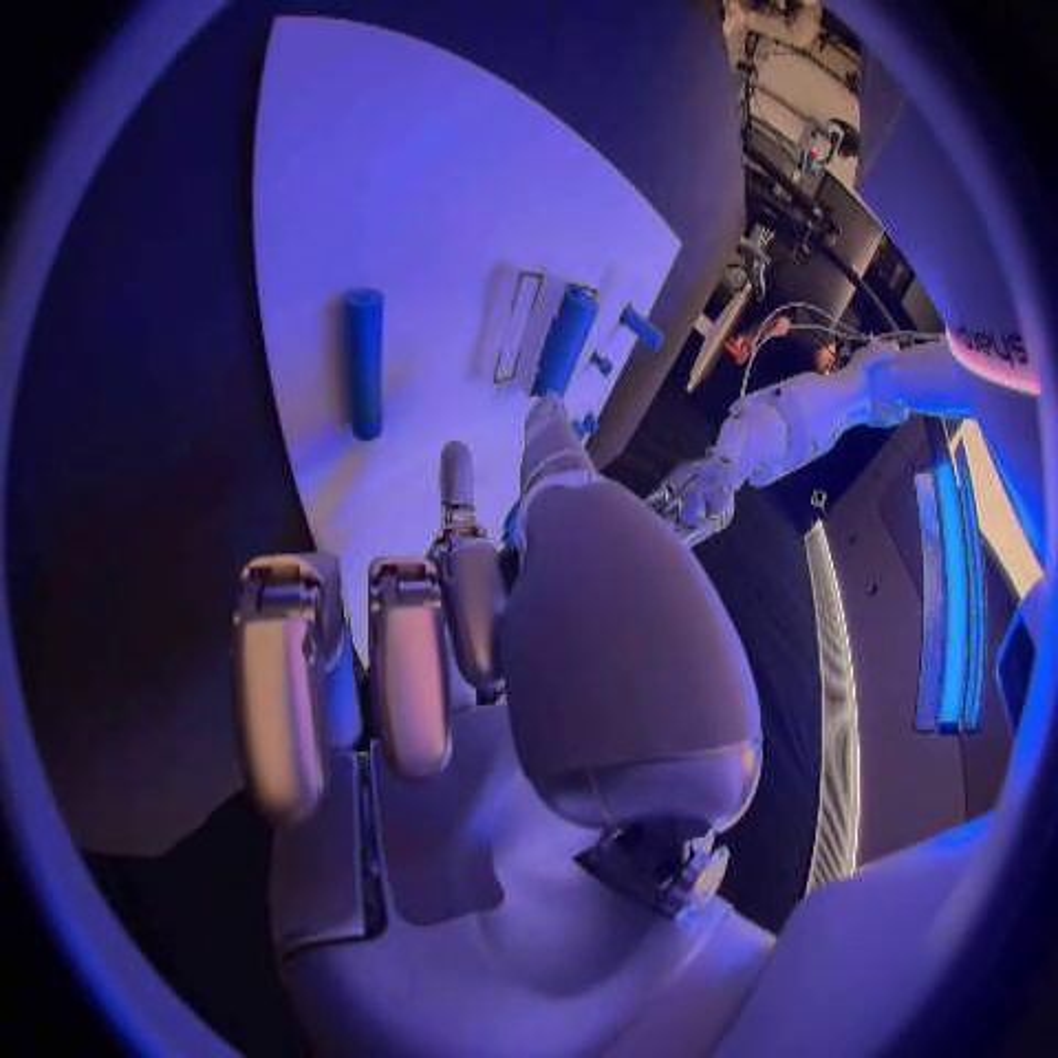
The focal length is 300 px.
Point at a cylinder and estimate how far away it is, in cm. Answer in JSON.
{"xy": [362, 309], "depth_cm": 8.1}
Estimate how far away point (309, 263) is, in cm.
6.7
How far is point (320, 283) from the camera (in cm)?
7.4
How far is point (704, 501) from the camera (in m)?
0.364
